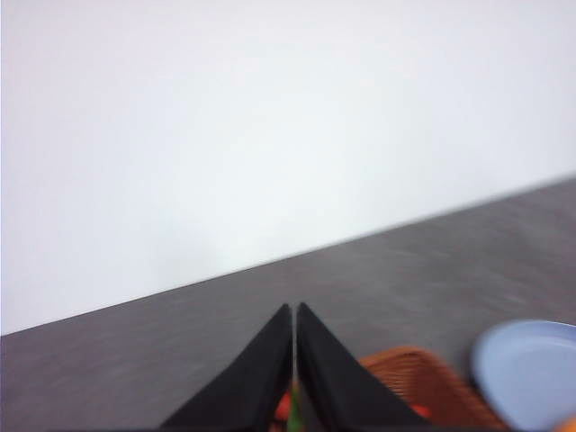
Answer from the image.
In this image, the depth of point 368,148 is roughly 31 inches.
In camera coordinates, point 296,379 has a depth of 18 inches.
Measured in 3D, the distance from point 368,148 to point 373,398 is 29 inches.
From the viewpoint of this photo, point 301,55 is 26 inches away.
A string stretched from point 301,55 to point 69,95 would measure 14 inches.
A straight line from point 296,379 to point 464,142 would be 25 inches long.
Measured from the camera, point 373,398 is 3 inches away.
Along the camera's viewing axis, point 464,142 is 34 inches out.
